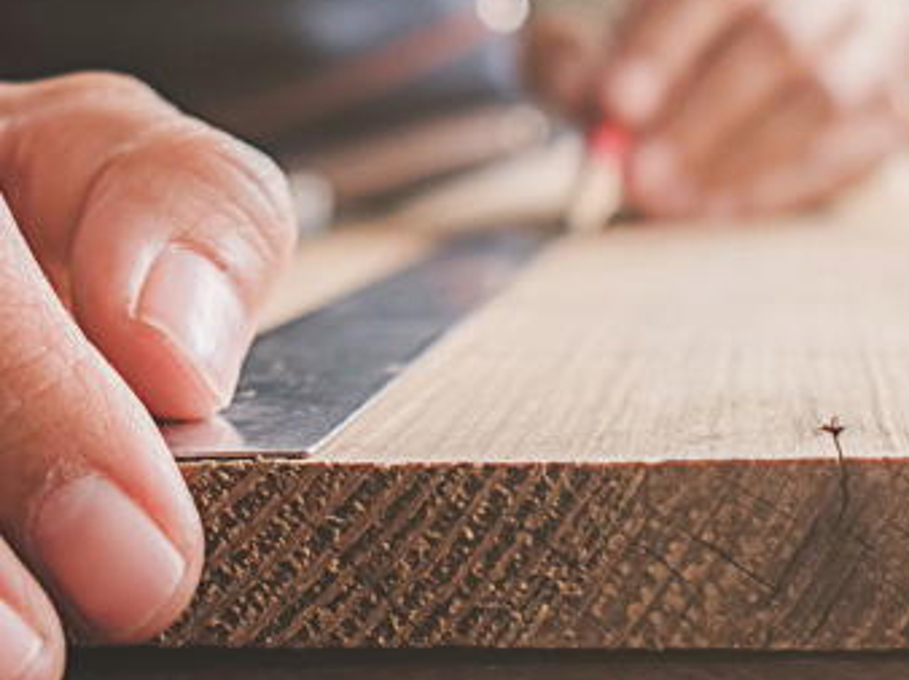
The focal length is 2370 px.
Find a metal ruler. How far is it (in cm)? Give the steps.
Pixel: (353, 350)
Edge pixels: (181, 458), (533, 229)
Apparent size = √((533 − 181)² + (458 − 229)²) = 420 px
Physical size ≈ 7.1 cm
Distance = focal length × physical size ÷ apparent size = 2370 × 7.1 ÷ 420 = 40.1 cm
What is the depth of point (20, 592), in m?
0.318
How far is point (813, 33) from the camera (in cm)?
60.6
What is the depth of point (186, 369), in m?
0.346
